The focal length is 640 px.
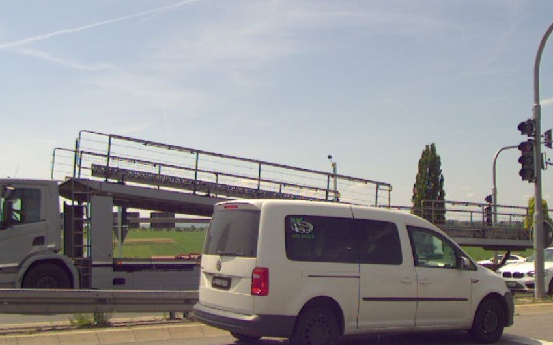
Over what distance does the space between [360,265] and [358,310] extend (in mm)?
523

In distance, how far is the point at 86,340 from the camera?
26.4 ft

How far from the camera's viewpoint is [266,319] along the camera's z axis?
706 centimetres

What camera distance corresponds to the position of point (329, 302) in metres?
7.67

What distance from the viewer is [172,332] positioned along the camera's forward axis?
28.3ft

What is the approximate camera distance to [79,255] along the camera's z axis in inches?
574

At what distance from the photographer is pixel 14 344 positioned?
7.53 meters

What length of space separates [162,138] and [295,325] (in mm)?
9109

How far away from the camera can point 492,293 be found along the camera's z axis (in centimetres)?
926

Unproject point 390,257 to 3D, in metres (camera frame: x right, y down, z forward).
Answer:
(1.42, 1.02, 8.03)

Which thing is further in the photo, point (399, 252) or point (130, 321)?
point (130, 321)

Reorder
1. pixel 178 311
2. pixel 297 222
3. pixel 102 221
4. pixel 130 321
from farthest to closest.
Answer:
pixel 102 221 → pixel 178 311 → pixel 130 321 → pixel 297 222

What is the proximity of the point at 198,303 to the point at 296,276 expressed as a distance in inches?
59.7

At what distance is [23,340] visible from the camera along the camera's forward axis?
765 cm

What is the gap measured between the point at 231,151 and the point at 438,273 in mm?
8702

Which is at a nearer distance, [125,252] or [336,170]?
[125,252]

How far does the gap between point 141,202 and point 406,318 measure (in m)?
10.8

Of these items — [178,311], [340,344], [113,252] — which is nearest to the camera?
[340,344]

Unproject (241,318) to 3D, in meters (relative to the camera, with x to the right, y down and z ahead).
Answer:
(-0.39, 1.57, 7.07)

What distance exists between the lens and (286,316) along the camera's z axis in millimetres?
7197

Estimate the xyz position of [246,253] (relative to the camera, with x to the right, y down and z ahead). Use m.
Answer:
(-0.34, 0.87, 7.14)

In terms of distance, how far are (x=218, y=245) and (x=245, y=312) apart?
86 centimetres

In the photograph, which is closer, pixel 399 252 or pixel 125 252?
pixel 399 252
